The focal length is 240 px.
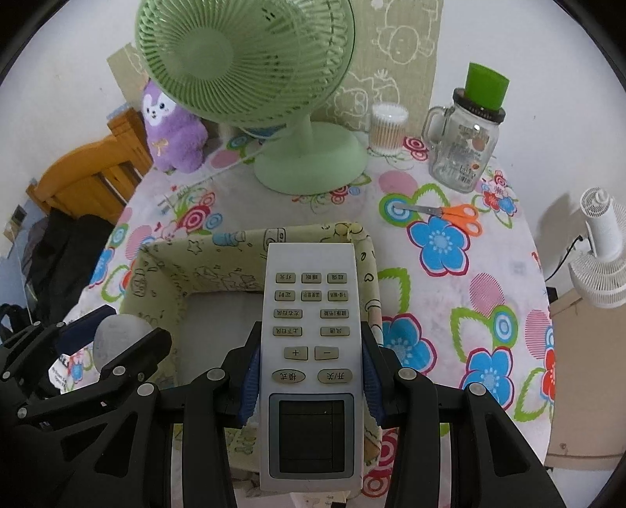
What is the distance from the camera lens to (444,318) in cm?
21.7

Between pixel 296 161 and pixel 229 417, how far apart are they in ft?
1.047

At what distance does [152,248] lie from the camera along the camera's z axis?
175mm

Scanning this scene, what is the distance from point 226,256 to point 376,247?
16.3 cm

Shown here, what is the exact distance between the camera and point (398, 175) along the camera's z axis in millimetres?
314

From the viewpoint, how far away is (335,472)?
69mm

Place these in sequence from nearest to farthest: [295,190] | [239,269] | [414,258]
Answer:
[239,269], [414,258], [295,190]

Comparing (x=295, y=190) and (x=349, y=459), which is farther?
(x=295, y=190)

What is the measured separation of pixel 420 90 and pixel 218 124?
1.237ft

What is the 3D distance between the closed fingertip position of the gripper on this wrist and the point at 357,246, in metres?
0.064

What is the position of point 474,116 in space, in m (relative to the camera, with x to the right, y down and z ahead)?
(0.188, -0.175, 0.189)

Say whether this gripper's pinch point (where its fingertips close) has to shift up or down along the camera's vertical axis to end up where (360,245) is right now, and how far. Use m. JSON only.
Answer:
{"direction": "up", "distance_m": 0.051}

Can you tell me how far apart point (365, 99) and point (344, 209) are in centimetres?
21.6

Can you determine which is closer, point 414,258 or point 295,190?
point 414,258

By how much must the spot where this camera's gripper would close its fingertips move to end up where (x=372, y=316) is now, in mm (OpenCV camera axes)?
(34, -8, 3)

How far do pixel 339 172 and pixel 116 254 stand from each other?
15.00 inches

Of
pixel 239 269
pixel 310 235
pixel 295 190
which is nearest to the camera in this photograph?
pixel 310 235

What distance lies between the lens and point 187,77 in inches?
5.54

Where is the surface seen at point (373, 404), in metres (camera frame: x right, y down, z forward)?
(0.023, 0.050, 0.076)

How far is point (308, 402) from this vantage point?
8.5 centimetres

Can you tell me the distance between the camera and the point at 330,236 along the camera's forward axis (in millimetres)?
160

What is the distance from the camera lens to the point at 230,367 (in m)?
0.079

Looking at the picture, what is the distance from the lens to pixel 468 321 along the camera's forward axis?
21.1 centimetres

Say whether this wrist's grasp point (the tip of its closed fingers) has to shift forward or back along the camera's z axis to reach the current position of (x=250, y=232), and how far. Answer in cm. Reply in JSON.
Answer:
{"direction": "forward", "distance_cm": 3.5}

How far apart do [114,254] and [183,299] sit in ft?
0.728

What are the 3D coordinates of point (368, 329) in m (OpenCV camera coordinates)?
(0.026, 0.028, 0.105)

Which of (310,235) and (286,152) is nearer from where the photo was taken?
(310,235)
